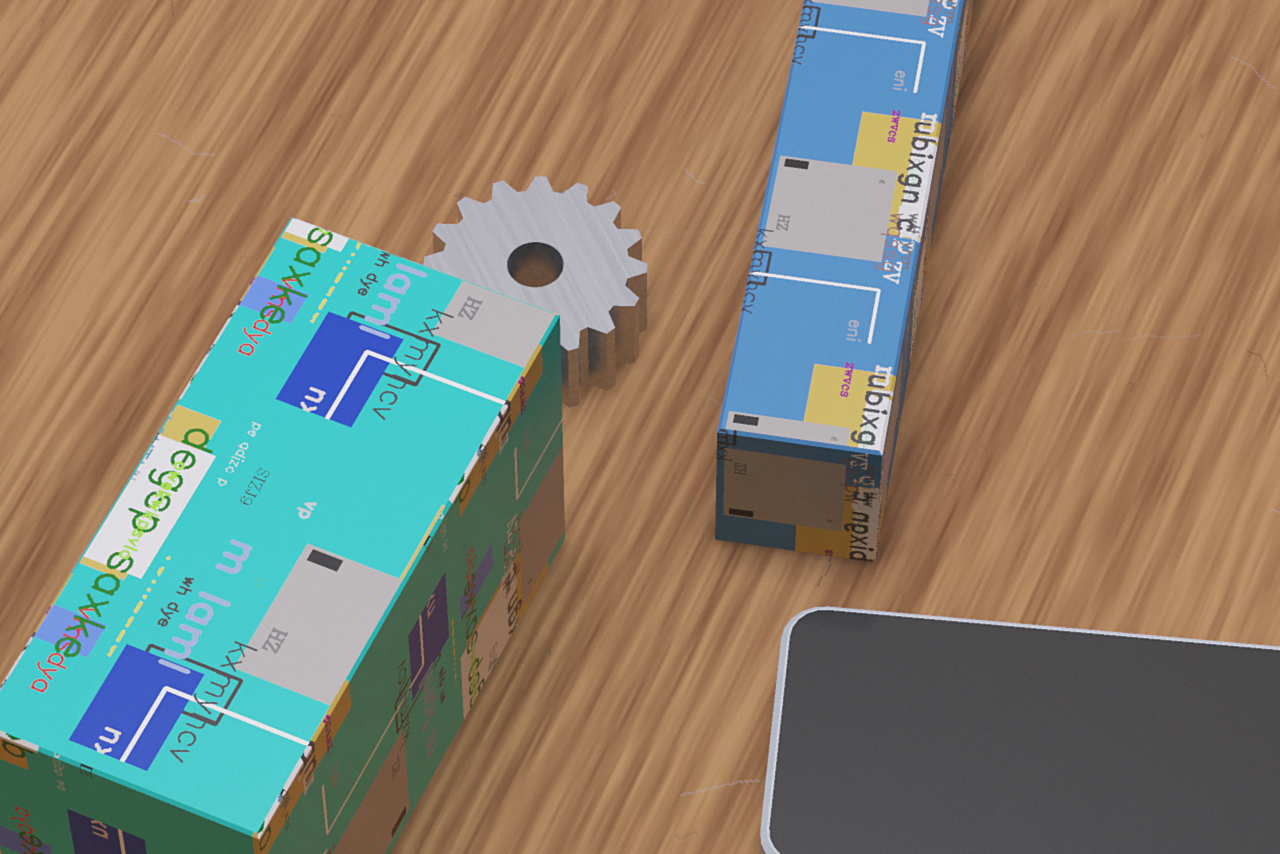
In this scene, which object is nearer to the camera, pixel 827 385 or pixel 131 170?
pixel 827 385

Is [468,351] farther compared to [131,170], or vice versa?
[131,170]

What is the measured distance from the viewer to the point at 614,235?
1275mm

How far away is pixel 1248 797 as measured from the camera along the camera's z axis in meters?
1.20

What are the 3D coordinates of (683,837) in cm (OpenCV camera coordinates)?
(1.0, 9.5, 120.4)

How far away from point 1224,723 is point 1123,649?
0.100 ft

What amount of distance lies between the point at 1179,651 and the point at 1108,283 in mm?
115

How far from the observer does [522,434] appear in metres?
1.18

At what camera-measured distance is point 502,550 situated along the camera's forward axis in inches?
47.30

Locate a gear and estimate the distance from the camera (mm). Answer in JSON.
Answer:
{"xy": [556, 271], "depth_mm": 1280}

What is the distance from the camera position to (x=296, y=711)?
3.660ft

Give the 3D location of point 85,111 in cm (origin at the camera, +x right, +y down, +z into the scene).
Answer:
(-14.2, -8.1, 132.8)

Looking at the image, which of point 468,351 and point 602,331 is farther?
point 602,331

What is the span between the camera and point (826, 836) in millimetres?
1195

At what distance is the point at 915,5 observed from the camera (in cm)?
128.8

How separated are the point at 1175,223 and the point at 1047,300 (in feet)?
0.14

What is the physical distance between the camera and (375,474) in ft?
3.78

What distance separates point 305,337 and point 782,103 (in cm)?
20.3
